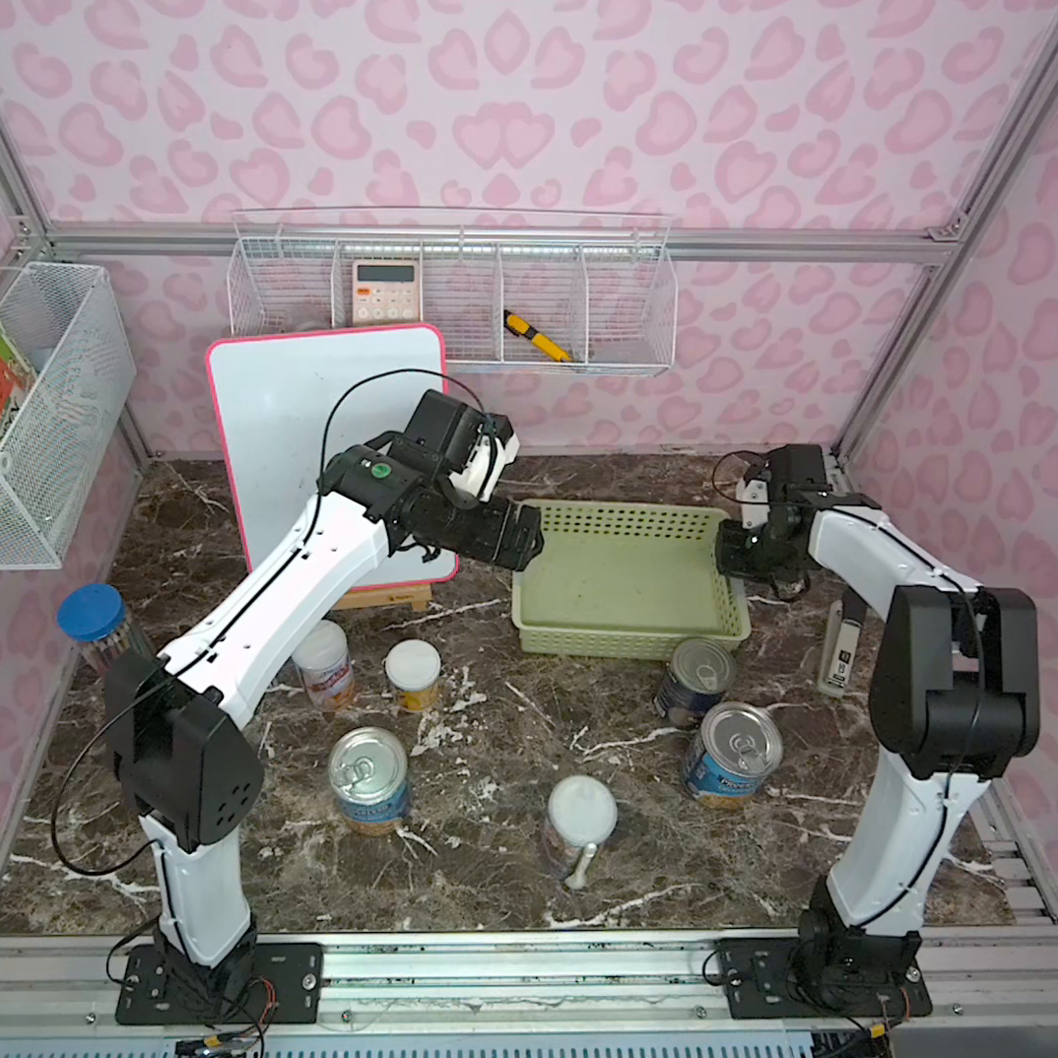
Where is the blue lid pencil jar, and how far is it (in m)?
(94, 616), 0.801 m
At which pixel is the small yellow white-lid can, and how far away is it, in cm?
(414, 667), 90.7 cm
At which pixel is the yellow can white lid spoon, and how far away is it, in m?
(580, 809), 0.733 m
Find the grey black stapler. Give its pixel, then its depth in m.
(839, 653), 0.947 m
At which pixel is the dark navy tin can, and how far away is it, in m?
(698, 671), 0.862 m
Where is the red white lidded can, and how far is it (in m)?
(324, 663), 0.863 m
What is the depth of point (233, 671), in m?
0.479
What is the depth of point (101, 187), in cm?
93.5
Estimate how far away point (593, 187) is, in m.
0.942
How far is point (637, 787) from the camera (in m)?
0.877
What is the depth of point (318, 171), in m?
0.923
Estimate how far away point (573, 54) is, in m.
0.829
